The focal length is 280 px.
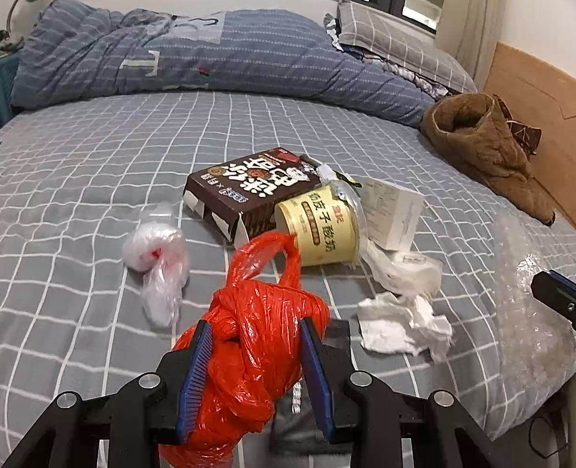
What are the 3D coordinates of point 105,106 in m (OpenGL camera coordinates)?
(-0.496, 0.379, -0.621)

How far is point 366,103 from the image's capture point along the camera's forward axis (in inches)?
33.83

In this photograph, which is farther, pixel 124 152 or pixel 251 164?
pixel 124 152

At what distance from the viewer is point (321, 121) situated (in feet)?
2.357

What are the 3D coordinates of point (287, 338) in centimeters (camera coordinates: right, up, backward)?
(0.0, -4.1, -10.7)

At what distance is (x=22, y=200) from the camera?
10.67 inches

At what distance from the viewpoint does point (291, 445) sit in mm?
151

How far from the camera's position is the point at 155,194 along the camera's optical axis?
327mm

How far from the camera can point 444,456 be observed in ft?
0.142

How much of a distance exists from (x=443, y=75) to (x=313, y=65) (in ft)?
1.838

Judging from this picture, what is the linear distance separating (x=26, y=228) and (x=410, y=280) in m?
0.437

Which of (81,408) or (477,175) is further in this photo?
(477,175)

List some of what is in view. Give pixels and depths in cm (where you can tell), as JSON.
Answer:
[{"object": "brown box", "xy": [252, 185], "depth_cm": 29.3}, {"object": "white box", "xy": [392, 217], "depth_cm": 28.6}, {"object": "red bag", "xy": [256, 355], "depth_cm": 10.1}, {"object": "clear bag", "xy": [160, 258]}, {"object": "bed", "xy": [50, 199], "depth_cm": 28.5}, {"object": "yellow tub", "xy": [321, 228], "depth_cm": 24.7}]

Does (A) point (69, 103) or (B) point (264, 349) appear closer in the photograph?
(B) point (264, 349)

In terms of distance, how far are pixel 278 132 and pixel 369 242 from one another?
0.393 m

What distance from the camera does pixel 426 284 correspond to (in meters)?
0.246

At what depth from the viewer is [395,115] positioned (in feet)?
2.926

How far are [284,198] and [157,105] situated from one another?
1.885 ft
